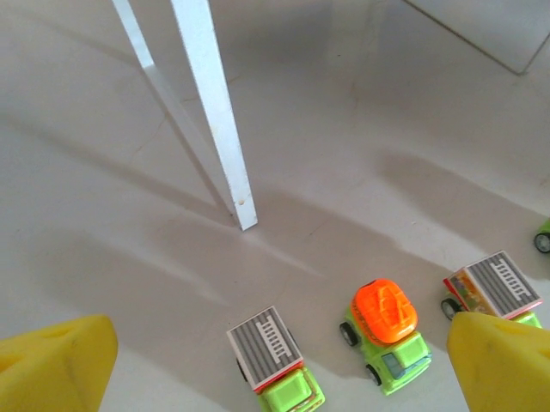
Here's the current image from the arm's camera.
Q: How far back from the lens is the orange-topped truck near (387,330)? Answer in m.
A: 0.157 m
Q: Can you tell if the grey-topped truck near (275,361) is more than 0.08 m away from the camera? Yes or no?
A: yes
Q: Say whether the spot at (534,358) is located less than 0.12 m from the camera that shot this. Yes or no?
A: yes
